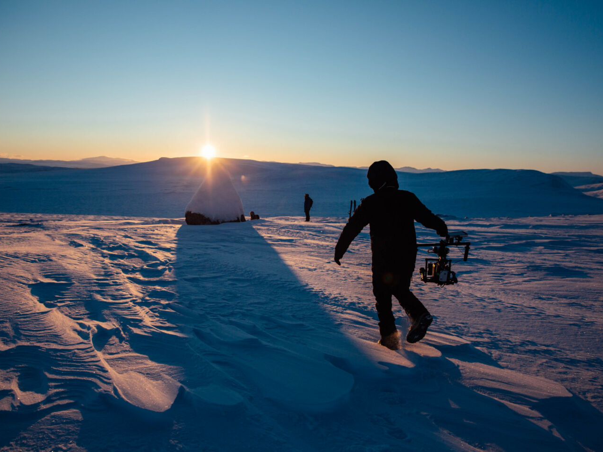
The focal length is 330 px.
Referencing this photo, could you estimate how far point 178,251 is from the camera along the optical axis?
22.3 feet

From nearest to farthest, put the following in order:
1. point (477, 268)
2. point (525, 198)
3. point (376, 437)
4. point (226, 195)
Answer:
point (376, 437), point (477, 268), point (226, 195), point (525, 198)

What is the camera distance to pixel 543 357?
8.94 feet

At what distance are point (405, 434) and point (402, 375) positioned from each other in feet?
1.89

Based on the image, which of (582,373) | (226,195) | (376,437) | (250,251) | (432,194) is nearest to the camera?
(376,437)

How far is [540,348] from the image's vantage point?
2893mm

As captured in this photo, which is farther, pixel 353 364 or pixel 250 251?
pixel 250 251

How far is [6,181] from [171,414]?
54042mm

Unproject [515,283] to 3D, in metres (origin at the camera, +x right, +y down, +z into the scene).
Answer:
(3.26, 0.87, 5.02)

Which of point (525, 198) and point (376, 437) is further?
point (525, 198)

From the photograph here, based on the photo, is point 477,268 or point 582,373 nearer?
point 582,373

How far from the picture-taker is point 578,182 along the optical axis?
251 feet

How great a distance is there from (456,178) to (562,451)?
167 feet

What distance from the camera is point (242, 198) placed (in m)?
31.3

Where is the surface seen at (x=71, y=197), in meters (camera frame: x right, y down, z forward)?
(-19.34, -2.44, 28.71)

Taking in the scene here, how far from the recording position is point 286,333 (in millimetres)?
3036

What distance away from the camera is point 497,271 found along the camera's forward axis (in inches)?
227

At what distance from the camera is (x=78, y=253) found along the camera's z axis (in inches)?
236

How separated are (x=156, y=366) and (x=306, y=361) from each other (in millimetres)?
1079

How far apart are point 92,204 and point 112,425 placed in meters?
26.9

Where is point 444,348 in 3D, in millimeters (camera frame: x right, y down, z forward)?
(1225, 1050, 2845)

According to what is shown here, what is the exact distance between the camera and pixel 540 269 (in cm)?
576

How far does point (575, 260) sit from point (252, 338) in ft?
22.3
